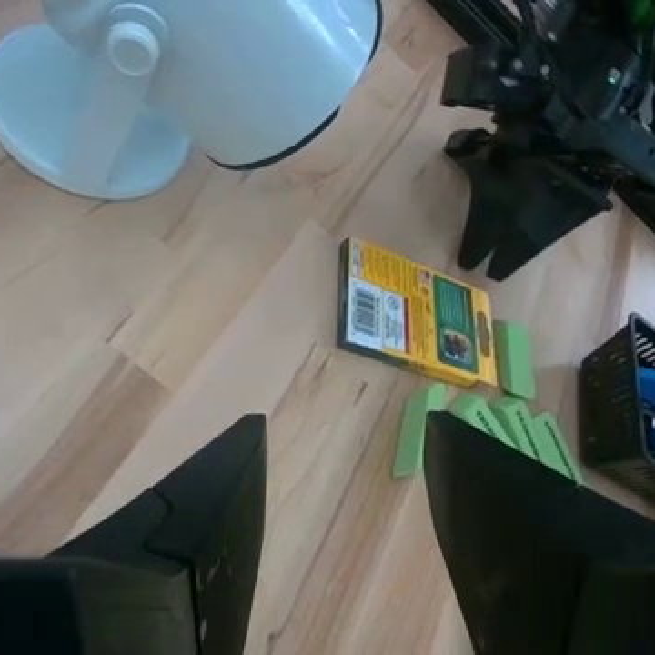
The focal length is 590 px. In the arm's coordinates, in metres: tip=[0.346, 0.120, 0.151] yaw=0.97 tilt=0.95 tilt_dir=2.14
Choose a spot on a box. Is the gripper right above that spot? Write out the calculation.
Box: at (413, 315)
Going straight down, the gripper lands at: (131, 554)
Offset right in the picture ≈ 0.150 m
Offset up in the picture ≈ 0.148 m
Picture right, in the arm's axes = (cos(yaw), sin(yaw)) = (cos(0.97), sin(0.97)) = (0.565, 0.825)
Picture up, in the arm's axes = (-sin(yaw), cos(yaw)) = (-0.825, 0.565)
Move = offset right × picture right + offset up × picture up = 0.150 × (0.565, 0.825) + 0.148 × (-0.825, 0.565) = (-0.037, 0.207) m
Target = tip + move = (0.346, 0.120) + (-0.037, 0.207) = (0.309, 0.327) m
Length of the move = √((-0.037)² + 0.207²) = 0.210 m
Lined up (within 0.02 m)? 0.210 ≥ 0.02, so no
